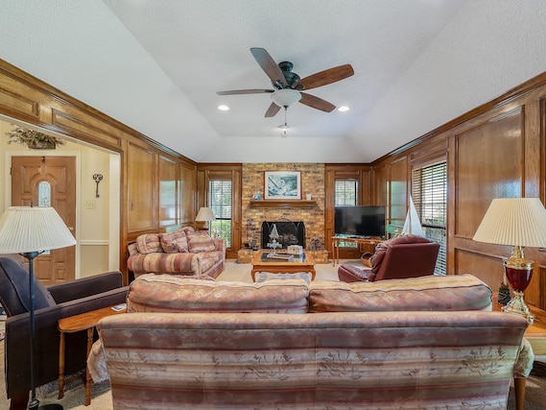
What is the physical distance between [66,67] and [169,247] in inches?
94.3

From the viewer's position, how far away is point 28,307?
1.71 metres

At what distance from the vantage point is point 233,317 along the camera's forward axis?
3.50ft

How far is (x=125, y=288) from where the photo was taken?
212 cm

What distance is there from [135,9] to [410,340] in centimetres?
289

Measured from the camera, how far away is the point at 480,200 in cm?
272

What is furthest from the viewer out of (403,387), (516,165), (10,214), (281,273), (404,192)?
(404,192)

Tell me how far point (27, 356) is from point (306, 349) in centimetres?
184

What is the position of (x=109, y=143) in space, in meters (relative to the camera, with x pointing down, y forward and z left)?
(-0.79, 3.27, 2.09)

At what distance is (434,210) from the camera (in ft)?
12.3

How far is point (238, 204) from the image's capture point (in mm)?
6465

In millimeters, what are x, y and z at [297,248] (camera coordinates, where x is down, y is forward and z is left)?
(789, 4454, -469)

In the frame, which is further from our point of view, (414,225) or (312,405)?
(414,225)

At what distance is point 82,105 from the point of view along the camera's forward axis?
279 centimetres

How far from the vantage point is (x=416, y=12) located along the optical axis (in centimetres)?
192

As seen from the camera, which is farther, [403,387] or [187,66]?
[187,66]

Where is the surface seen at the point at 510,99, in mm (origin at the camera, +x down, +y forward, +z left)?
(-1041, 2297, -2342)

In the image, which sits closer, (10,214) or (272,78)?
(10,214)

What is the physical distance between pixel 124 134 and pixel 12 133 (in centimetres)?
139

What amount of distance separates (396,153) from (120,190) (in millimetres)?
4891

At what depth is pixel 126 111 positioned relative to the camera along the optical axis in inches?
130

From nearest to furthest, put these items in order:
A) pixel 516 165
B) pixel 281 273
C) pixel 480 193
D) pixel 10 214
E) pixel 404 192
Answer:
1. pixel 10 214
2. pixel 516 165
3. pixel 480 193
4. pixel 281 273
5. pixel 404 192

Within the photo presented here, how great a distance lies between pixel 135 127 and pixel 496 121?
15.0 ft
